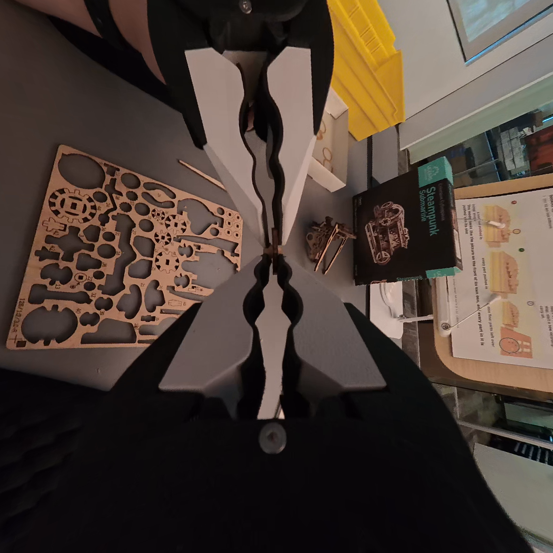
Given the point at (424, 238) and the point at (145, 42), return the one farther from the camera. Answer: point at (424, 238)
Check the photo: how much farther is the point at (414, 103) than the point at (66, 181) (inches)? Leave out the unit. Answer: 103.7
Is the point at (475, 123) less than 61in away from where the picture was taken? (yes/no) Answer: no
